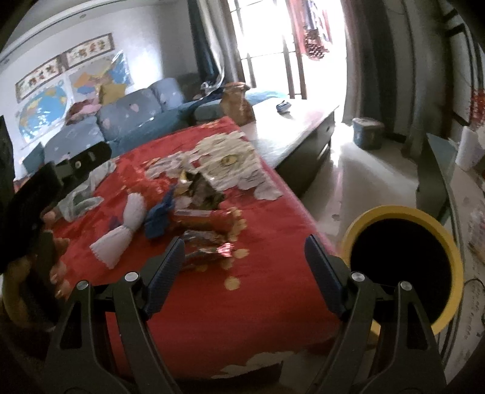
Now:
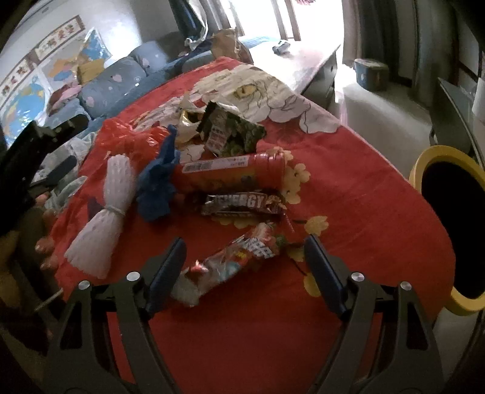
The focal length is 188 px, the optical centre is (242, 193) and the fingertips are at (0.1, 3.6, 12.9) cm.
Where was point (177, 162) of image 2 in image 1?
[173, 207]
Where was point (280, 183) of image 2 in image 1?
[227, 228]
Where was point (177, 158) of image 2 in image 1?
[173, 205]
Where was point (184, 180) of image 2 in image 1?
[174, 218]
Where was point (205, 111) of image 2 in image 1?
[195, 177]
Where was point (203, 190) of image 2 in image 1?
[184, 226]
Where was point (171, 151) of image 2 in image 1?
[170, 200]
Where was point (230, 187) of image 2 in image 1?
[198, 226]
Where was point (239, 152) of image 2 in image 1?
[210, 207]
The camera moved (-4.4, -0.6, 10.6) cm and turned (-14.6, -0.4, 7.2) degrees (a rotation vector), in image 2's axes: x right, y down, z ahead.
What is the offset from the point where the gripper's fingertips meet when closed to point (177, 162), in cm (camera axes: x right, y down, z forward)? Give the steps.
Match in image 1: (173, 207)
Lens distortion: small
With the camera's turn undone = (173, 207) rotated by (14.6, 0.4, -7.2) degrees = (173, 167)
Disparity in y = 167 - 162 = 5 px, too small to triangulate
Estimated depth ≈ 16.1 cm
Right of the camera ≈ -5.9 cm
Down from the camera ≈ -2.8 cm
From the fingertips = (right, down, depth) - fingertips = (-5.9, -2.8, 16.1) - (0.1, 3.6, 12.9) = (-6.0, -6.4, 3.2) cm
Is that point where the fingertips would close? no
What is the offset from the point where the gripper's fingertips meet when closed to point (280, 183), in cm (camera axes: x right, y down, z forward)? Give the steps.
Match in image 1: (227, 228)
Lens distortion: small
With the camera's turn undone = (227, 228) rotated by (14.6, 0.4, -7.2) degrees = (230, 181)
Disparity in x = 230 - 280 = -50 px
Pixels from centre = 230 - 242 = -12 px
Depth = (focal length · move right - pixels from centre · move ahead) / disparity = (188 · (-4.4) - (-12) · 10.6) / (-50) = (-827.2 - (-127.2)) / (-50) = -700 / (-50) = 14.0 cm
Right of the camera = (x - centre x) · depth / focal length = (280 - 242) · 14.0 / 188 = 2.8 cm
Down from the camera = (y - centre y) · depth / focal length = (183 - 193) · 14.0 / 188 = -0.7 cm
From the fingertips = (right, down, depth) - fingertips = (2.8, -0.7, 14.0) - (0.1, 3.6, 12.9) = (2.7, -4.3, 1.1) cm
Is that point where the fingertips would close? no
